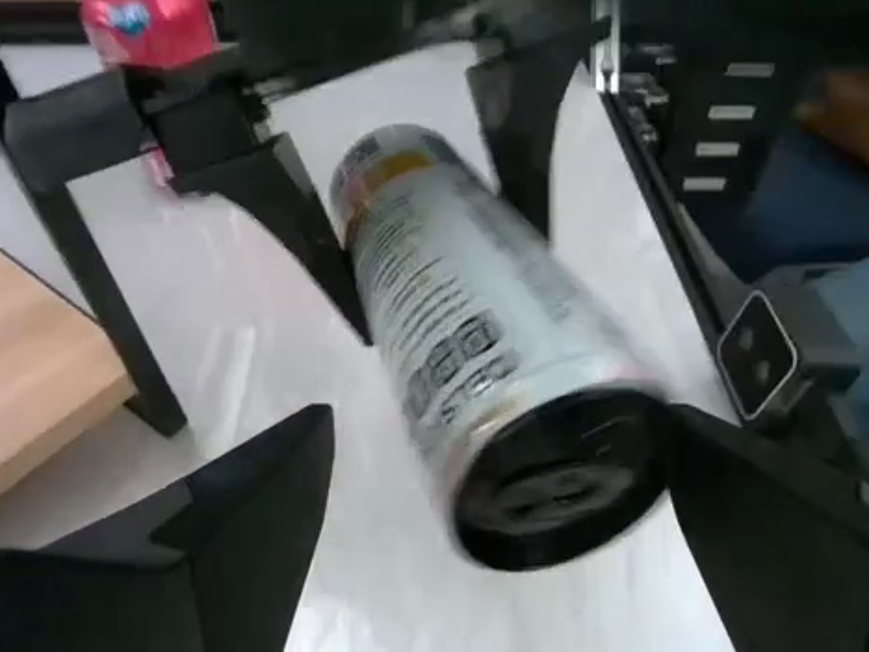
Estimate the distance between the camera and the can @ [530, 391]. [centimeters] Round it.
around 10 cm
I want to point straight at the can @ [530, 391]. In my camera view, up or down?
up
